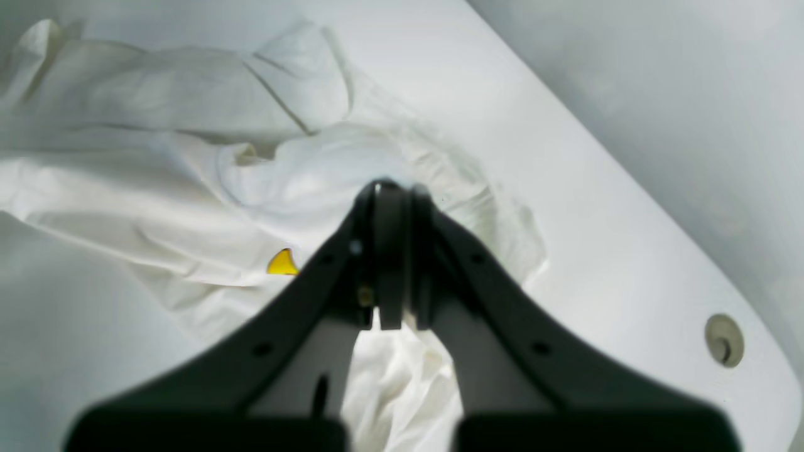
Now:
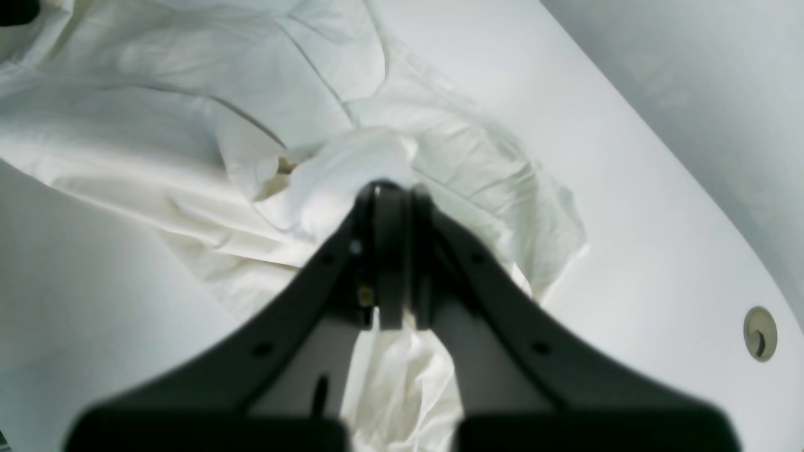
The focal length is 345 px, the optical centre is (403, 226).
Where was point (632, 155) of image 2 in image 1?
[590, 173]
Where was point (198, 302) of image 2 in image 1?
[165, 332]
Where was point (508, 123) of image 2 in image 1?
[469, 147]
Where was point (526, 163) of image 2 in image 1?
[486, 185]
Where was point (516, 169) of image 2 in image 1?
[477, 191]
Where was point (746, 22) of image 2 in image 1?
[687, 47]
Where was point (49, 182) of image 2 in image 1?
[23, 217]
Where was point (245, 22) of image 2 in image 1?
[213, 61]
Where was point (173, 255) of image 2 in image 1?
[142, 286]
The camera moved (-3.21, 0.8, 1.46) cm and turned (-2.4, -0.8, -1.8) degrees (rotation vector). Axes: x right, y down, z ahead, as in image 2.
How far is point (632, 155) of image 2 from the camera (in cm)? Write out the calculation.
Same point in image 1: (590, 173)
Lens distortion: small
With the camera's turn undone = (590, 173) rotated by (2.4, 0.8, 1.8) degrees = (599, 164)
Shift in x = 599 - 632 = -33 px
Pixels from centre = 599 - 403 = 196 px
Depth = (focal length * move right - pixels from centre * move ahead) / shift = (345 * (-3.21) - 196 * 1.46) / (-33) = (-1107.45 - 286.16) / (-33) = -1393.61 / (-33) = 42.2 cm
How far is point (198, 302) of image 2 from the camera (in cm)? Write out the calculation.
Same point in image 1: (165, 332)
Lens distortion: small
With the camera's turn undone = (165, 332) rotated by (2.4, 0.8, 1.8) degrees = (172, 308)
Shift in x = 172 - 198 = -26 px
Pixels from centre = 172 - 403 = -231 px
Depth = (focal length * move right - pixels from centre * move ahead) / shift = (345 * (-3.21) - (-231) * 1.46) / (-26) = (-1107.45 - (-337.26)) / (-26) = -770.19 / (-26) = 29.6 cm
